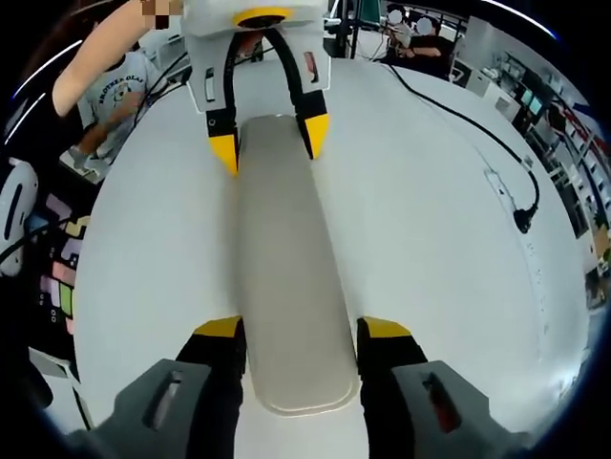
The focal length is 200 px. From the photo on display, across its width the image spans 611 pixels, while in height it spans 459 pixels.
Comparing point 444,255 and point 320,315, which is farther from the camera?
point 444,255

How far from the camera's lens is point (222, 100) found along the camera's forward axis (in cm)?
11.6

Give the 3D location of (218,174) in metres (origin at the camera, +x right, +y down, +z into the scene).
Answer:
(-0.083, -0.053, 0.179)

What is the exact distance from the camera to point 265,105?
24.1 cm

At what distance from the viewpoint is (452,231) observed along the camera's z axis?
0.150 m

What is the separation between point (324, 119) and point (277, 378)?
18.3 cm

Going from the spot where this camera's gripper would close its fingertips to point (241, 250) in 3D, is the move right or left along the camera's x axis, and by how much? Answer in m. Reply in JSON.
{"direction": "left", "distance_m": 0.047}

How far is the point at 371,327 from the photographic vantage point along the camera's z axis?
0.090 meters

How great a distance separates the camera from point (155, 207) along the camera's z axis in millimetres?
163

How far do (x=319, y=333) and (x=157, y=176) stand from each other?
23.0cm

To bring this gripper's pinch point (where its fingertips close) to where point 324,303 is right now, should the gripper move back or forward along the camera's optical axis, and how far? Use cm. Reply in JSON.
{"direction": "back", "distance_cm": 3.1}

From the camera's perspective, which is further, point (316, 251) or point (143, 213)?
point (143, 213)

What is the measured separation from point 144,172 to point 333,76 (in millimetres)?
362

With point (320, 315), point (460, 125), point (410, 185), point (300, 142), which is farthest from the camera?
point (460, 125)

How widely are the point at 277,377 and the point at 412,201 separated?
0.173 m

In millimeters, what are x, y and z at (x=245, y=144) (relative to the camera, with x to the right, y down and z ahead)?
(-48, -70, 154)

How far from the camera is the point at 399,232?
150 mm

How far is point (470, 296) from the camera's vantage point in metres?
0.121

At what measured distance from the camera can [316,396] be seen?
2.86 inches

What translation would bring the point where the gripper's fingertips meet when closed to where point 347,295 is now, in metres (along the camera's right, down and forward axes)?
(0.018, -0.011, 0.001)

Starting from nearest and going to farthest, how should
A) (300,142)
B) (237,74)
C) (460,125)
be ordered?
(300,142), (460,125), (237,74)

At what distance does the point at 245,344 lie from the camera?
8.9 cm

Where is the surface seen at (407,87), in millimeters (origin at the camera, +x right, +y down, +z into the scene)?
(219, -297, 304)

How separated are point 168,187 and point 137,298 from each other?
4.53 inches

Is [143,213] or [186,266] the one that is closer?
[186,266]

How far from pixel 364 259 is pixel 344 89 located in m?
0.288

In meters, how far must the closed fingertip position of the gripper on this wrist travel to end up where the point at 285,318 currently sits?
0.042
